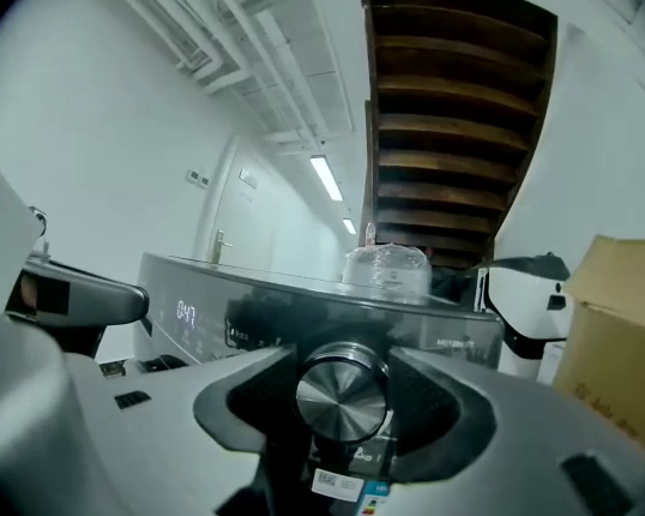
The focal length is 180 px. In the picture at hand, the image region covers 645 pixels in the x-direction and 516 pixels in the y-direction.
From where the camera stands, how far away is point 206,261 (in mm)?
1493

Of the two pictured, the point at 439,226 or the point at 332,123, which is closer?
the point at 439,226

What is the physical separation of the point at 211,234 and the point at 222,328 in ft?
5.487

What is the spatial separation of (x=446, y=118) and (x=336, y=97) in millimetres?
1078

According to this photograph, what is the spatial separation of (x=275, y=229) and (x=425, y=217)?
183.2cm

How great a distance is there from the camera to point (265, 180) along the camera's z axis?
6.877 feet

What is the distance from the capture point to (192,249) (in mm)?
1354

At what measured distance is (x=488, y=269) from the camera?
2.573 ft

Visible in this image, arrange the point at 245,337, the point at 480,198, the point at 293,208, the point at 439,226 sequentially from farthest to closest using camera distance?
the point at 293,208 → the point at 439,226 → the point at 480,198 → the point at 245,337

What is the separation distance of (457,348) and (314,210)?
356.7cm

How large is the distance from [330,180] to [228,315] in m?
2.639

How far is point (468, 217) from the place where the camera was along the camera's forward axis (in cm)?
139.9

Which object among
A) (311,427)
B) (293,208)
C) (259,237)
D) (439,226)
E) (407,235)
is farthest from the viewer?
(293,208)

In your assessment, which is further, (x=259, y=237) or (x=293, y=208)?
(x=293, y=208)

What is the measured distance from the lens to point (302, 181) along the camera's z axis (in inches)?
115.52

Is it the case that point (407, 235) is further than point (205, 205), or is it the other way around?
point (407, 235)

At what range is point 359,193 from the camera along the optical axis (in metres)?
3.271

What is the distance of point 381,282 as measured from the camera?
0.929m

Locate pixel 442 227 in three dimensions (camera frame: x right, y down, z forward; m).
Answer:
(1.133, -0.298, 1.486)

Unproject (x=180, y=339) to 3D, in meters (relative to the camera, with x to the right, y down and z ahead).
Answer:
(-0.160, 0.088, 0.165)

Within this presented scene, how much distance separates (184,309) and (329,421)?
0.598 feet

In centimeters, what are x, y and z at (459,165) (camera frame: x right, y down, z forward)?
(102.6, -72.1, 106.7)

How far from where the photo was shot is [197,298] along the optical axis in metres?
0.164
